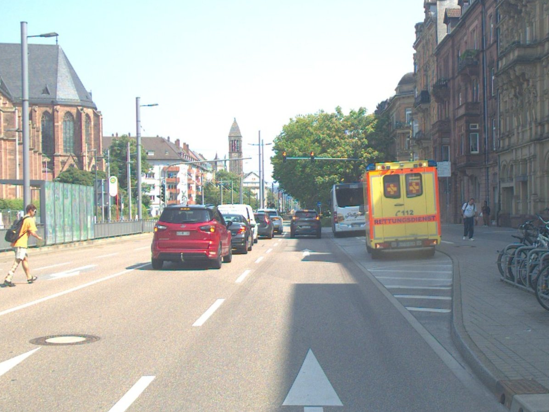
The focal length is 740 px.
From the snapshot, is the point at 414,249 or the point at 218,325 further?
the point at 414,249

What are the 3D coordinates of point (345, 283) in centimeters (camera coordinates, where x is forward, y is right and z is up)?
(1539, 149, -155)

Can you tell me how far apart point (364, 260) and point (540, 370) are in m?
16.0

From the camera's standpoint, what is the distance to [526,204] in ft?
142

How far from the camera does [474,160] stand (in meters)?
53.4

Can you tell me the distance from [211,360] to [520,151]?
128 ft

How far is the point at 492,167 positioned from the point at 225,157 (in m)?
21.6

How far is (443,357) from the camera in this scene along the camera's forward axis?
25.6ft

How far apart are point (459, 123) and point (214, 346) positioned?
164 ft

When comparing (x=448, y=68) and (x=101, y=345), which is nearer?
(x=101, y=345)

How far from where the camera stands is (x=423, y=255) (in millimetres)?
22206

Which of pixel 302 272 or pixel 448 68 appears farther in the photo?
pixel 448 68

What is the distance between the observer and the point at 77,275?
18.2m

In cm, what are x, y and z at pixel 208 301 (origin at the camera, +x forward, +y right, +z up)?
(1253, -111, -153)

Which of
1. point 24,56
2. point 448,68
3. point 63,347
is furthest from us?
point 448,68

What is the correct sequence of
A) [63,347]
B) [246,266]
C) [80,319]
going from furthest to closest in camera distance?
[246,266] > [80,319] > [63,347]

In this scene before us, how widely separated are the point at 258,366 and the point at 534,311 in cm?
441

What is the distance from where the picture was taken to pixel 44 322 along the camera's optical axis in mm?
10201

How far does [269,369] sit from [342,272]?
35.1 ft

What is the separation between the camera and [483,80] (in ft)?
172

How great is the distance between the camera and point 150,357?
7780 mm

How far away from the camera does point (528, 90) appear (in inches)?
1642

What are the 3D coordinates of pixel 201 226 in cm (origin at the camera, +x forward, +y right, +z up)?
(1875, -184, -48)
